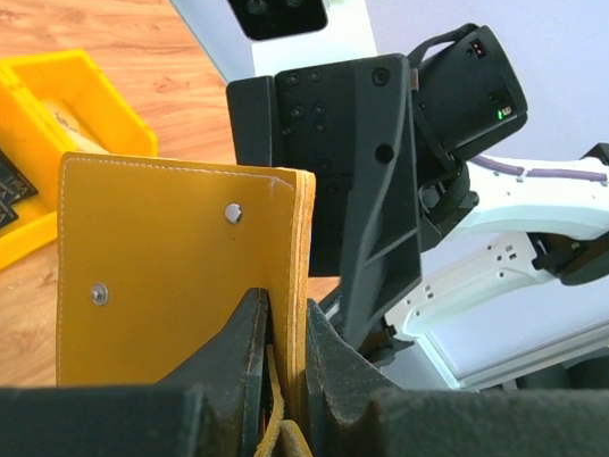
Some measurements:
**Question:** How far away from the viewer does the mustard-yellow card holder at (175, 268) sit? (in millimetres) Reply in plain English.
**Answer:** About 135 mm.

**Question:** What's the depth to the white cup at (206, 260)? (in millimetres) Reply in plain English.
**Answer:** I can't spot any white cup.

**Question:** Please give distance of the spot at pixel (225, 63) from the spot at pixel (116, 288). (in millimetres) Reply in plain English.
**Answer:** Around 948 mm, point to point.

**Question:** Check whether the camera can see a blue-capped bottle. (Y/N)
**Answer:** N

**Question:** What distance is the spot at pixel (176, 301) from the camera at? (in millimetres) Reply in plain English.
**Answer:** Around 134 mm.

